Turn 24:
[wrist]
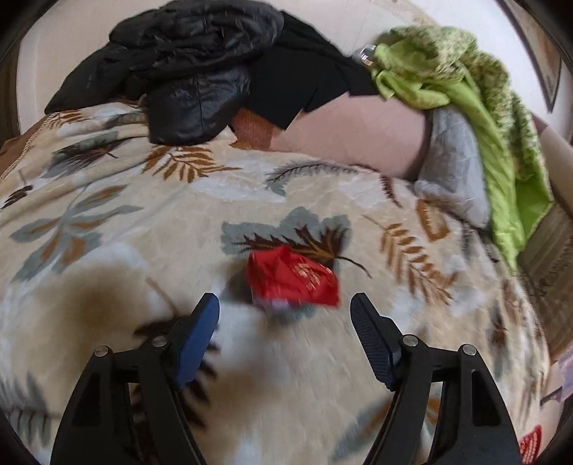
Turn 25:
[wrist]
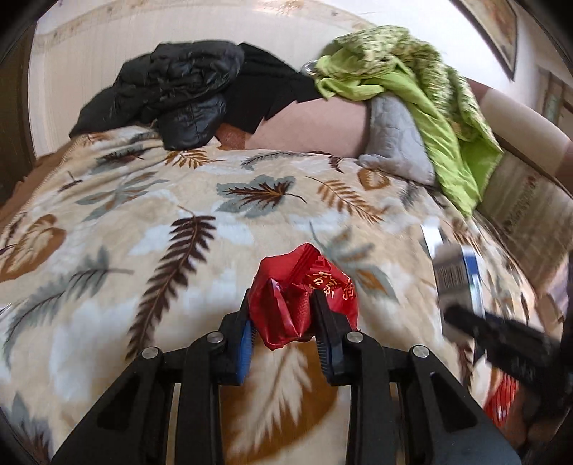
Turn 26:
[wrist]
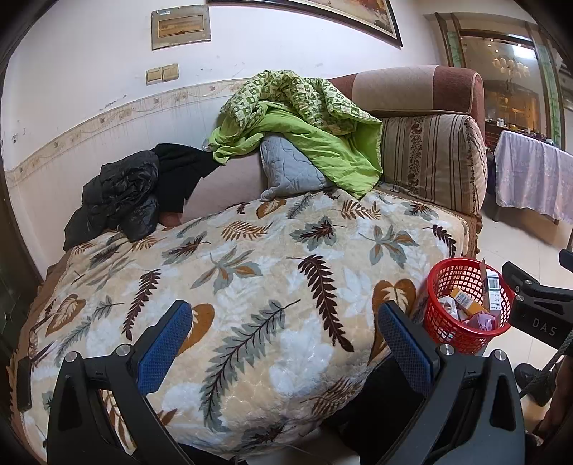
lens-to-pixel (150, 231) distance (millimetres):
686
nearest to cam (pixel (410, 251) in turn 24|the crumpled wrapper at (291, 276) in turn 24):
crumpled wrapper at (291, 276) in turn 24
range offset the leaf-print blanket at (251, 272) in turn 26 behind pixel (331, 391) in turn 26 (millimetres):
168
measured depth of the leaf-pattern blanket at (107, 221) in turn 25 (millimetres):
212
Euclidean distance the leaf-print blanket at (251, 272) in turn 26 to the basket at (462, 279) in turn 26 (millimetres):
473
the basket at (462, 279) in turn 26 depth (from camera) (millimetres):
369
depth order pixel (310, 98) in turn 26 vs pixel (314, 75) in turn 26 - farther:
pixel (314, 75) in turn 26
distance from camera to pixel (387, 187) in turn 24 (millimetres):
405
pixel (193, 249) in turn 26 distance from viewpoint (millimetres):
570
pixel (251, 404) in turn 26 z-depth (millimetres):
225
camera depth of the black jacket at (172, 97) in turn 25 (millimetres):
395
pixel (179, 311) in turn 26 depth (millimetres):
98
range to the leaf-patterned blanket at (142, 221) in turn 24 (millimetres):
174
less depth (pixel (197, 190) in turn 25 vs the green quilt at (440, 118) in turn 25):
pixel (197, 190) in turn 25
